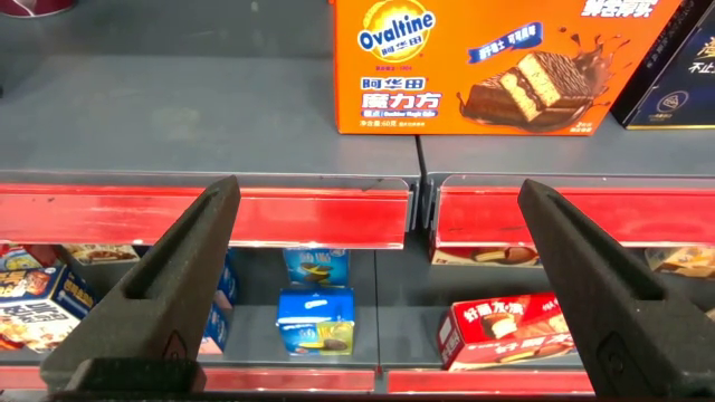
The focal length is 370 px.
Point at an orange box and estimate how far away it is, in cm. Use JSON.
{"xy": [491, 67], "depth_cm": 21.6}
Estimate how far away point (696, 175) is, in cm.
23.3
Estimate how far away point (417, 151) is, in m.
0.247
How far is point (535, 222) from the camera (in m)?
0.115
